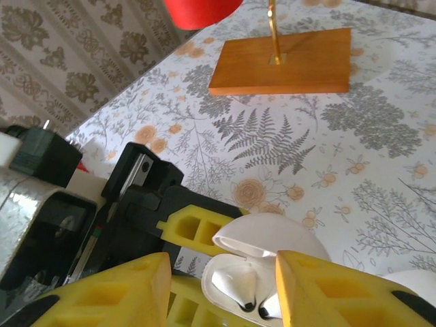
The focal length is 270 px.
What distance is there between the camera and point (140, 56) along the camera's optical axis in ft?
1.976

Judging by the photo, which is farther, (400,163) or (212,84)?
(212,84)

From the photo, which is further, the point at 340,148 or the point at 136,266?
the point at 340,148

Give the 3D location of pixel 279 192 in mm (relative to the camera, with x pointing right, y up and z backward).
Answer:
(74, -36, -328)

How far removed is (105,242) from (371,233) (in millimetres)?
262

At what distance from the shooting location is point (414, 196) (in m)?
0.280

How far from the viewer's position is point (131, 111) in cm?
49.7

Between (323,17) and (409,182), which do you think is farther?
(323,17)

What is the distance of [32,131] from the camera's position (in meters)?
0.086

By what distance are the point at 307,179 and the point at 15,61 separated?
0.533 m

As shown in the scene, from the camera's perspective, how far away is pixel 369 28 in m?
0.423

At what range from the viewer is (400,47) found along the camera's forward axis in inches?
15.13

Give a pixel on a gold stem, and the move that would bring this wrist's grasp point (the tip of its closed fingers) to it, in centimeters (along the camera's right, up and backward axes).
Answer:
(274,32), offset (7.8, 22.6, -29.1)

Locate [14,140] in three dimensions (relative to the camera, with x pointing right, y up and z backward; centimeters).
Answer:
(-6.7, 0.8, -8.5)

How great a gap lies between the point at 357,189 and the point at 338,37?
249 millimetres

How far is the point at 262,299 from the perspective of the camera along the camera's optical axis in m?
0.101

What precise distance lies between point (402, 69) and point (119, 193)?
0.407 m

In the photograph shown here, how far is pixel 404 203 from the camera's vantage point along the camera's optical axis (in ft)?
0.919

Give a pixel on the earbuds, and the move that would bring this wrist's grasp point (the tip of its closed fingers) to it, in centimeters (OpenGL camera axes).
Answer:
(239, 289), offset (0.6, -1.4, -1.0)
